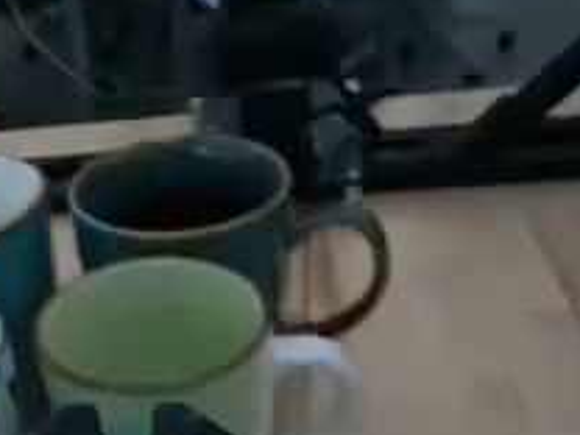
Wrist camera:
1. Let me know whether pixel x=112, y=51 is farther from the camera than 200 cm. Reply YES or NO.
YES.
2. Between pixel x=255, y=280 and pixel x=112, y=51, what's the distance (cm)? Leave out the unit.
344.6
3. please estimate depth for pixel x=483, y=235
Give it in cm. Leave out the unit.
67.1
4. What's the distance to pixel x=430, y=112 from the camera position (cm)? Leave out the unit.
84.1
5. farther from camera: pixel x=168, y=341 or pixel x=255, y=280?
pixel x=255, y=280
6. What distance is pixel x=29, y=274 from the camera at (cm)? Leave out the unit.
38.5
